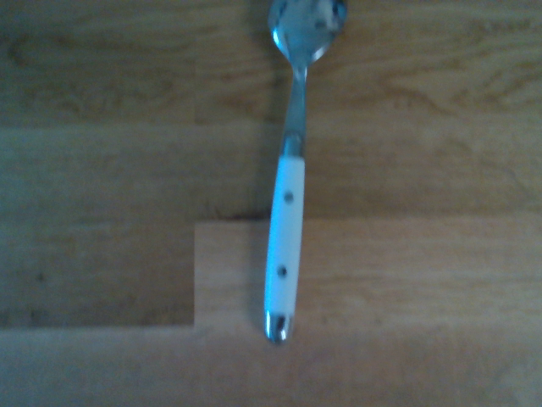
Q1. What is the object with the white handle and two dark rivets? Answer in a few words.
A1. a metal spoon

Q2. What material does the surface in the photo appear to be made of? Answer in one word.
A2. Wood

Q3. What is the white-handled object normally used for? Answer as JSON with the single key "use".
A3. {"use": "eating, stirring or serving food"}

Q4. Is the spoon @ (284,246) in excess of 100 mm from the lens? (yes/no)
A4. yes

